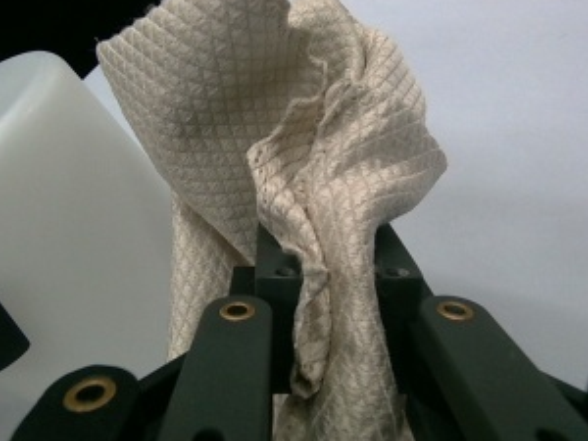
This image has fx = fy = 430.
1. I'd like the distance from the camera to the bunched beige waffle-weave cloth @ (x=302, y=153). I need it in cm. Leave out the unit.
9.1
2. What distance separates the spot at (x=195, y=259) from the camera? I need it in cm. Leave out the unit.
11.1
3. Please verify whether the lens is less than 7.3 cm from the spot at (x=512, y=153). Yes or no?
no
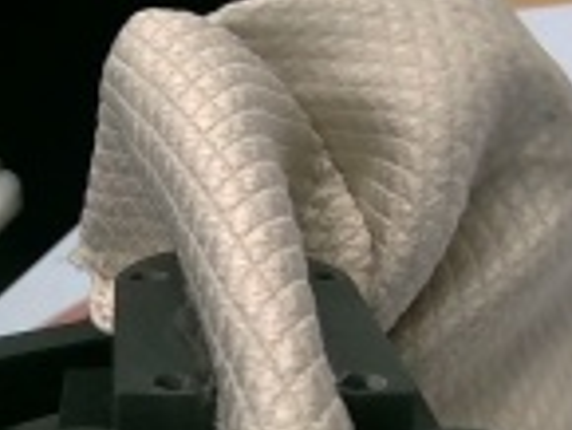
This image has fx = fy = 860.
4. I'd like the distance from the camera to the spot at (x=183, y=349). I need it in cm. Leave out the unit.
8.5
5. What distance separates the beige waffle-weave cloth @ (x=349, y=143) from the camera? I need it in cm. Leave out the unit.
12.0
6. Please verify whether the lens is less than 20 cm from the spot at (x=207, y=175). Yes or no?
yes
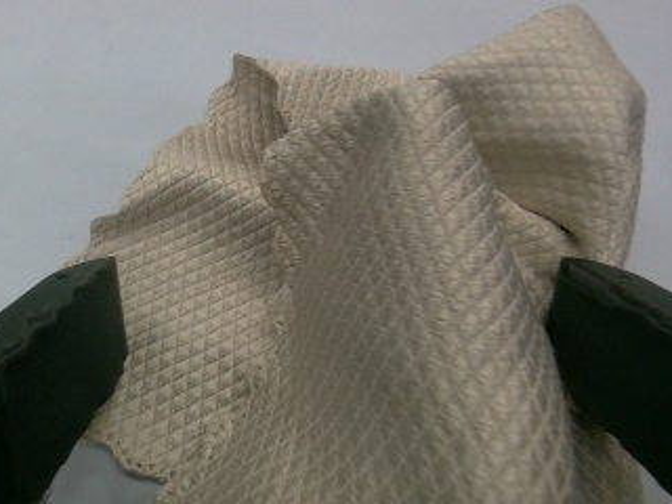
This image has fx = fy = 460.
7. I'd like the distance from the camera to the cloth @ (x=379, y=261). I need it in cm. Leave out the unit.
7.4
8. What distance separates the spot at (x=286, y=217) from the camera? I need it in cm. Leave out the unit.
9.2
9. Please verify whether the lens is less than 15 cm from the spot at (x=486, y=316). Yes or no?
yes
